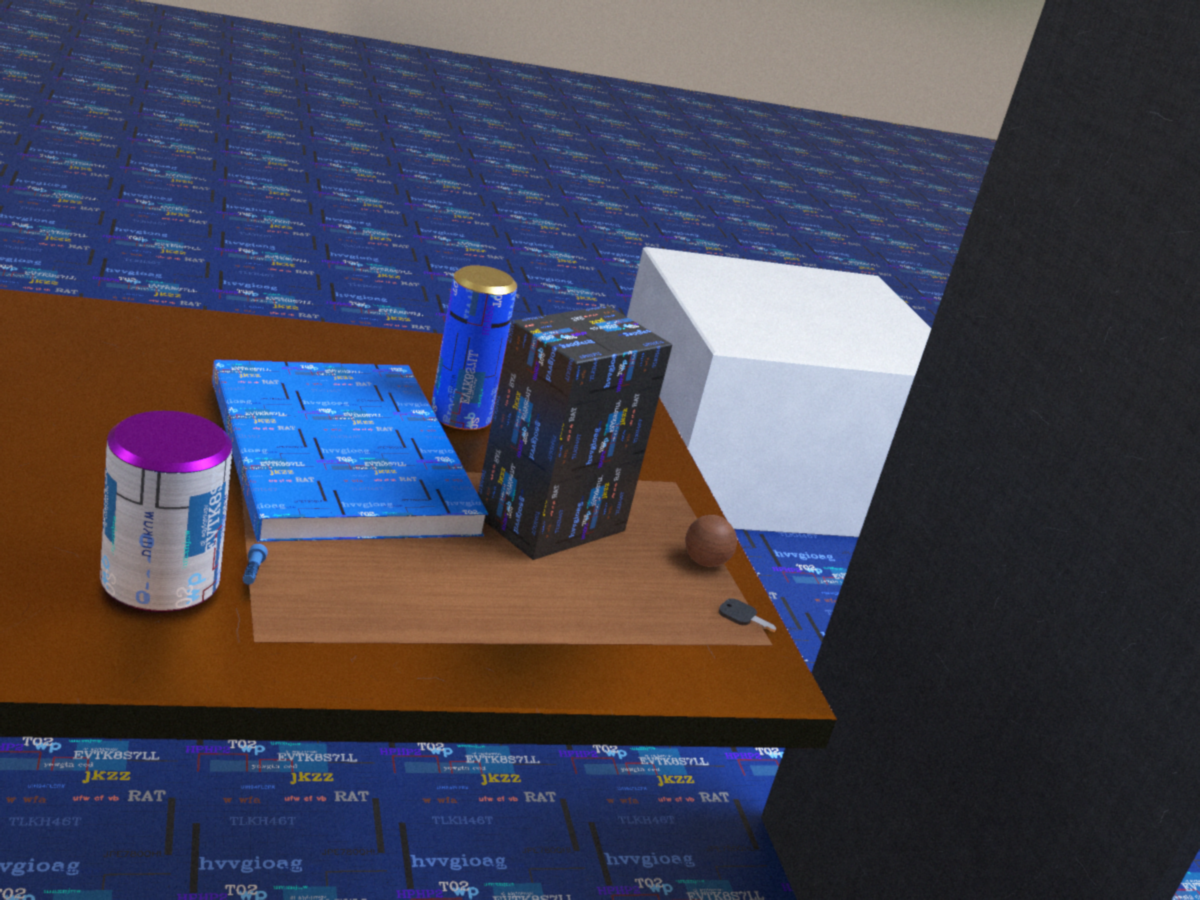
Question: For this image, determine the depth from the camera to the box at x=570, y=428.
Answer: 0.967 m.

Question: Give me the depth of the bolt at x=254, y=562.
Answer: 0.920 m.

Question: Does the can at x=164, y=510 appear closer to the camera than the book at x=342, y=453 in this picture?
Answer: Yes.

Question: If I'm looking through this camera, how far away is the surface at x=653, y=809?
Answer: 1.765 m.

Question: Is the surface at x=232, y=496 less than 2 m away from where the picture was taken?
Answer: Yes.

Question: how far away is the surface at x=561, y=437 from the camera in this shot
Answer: 0.965 m.

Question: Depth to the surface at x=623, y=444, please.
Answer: 1.020 m.

